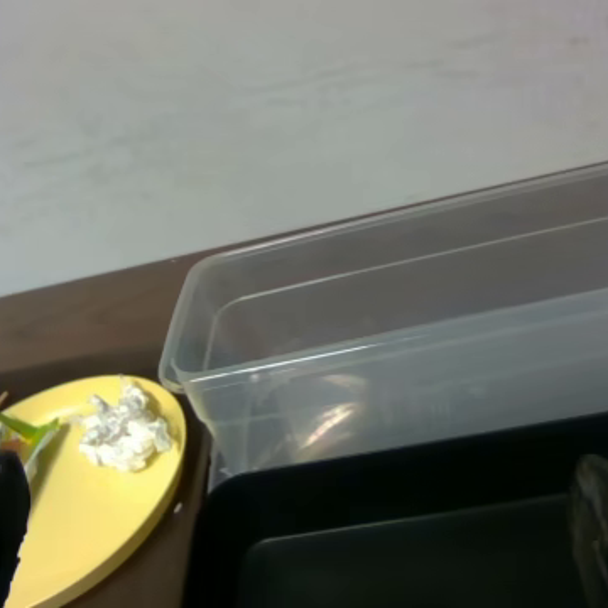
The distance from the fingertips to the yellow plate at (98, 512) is 27 cm.
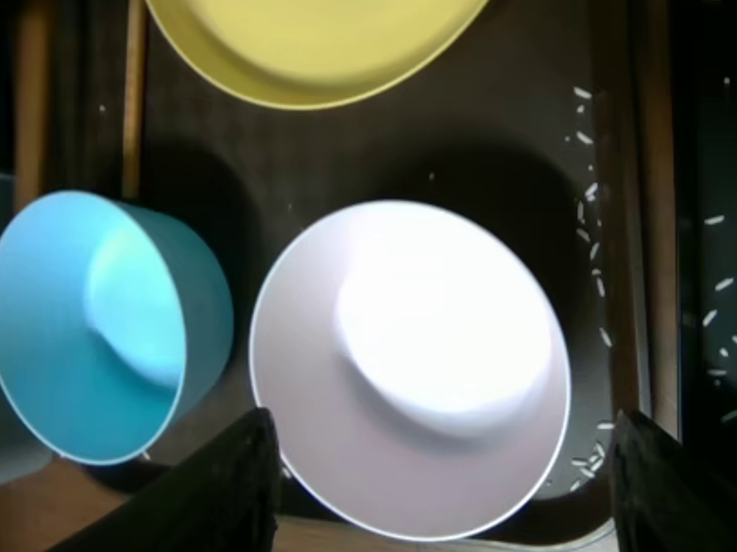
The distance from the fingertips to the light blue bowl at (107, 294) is 27 cm.
